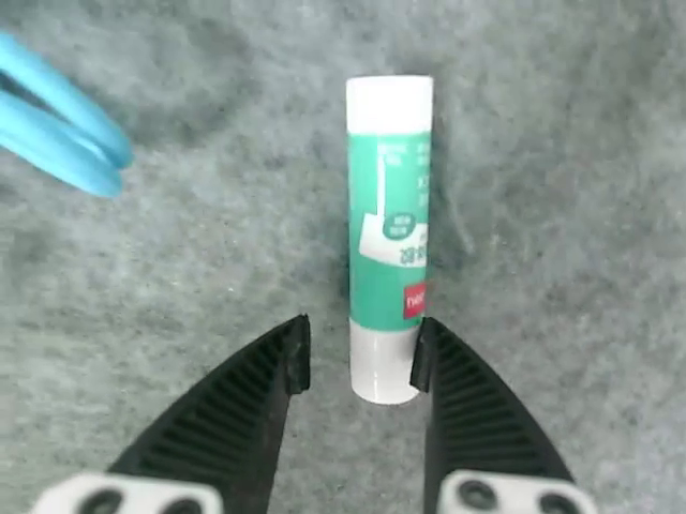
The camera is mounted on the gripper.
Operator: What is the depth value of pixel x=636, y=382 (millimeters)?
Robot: 156 mm
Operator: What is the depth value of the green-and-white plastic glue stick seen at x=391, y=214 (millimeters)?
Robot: 119 mm
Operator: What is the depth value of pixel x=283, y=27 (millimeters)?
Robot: 121 mm
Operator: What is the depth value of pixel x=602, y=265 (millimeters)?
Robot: 143 mm
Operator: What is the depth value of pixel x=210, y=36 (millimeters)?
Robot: 120 mm
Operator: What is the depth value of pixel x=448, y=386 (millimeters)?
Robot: 105 mm
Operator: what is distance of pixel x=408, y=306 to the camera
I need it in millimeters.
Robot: 130 mm
